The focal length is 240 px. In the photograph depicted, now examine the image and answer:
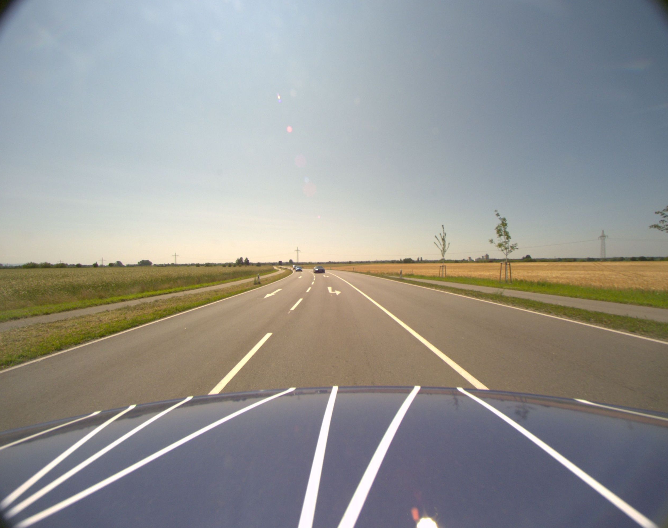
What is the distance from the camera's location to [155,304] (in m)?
12.4

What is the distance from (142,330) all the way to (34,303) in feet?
35.8

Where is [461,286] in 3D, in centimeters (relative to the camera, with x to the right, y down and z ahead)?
(1038, 180, 1955)

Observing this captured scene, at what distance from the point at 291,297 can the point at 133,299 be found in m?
10.0

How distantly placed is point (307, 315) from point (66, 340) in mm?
6116

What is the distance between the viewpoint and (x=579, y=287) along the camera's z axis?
55.0 ft

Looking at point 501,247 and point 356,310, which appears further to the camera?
point 501,247

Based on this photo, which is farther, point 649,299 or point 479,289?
point 479,289

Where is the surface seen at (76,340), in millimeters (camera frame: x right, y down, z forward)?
(-6396, 1897, 6060)

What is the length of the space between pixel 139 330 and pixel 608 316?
14.5 metres

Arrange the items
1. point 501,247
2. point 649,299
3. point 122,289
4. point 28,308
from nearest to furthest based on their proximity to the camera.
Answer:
point 649,299
point 28,308
point 122,289
point 501,247

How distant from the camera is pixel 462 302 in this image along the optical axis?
986cm

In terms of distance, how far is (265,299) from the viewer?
1278cm

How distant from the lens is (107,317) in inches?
365

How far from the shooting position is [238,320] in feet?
26.0

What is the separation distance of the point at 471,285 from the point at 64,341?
2310 centimetres

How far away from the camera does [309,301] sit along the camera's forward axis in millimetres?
11282

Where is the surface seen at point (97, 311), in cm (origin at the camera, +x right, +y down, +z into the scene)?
(-1138, 227, 1173)

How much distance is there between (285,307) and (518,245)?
63.2 ft

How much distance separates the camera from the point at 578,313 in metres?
7.46

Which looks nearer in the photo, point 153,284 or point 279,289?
point 279,289

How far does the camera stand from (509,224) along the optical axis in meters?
19.0

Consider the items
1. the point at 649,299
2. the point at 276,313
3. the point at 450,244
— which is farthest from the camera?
the point at 450,244
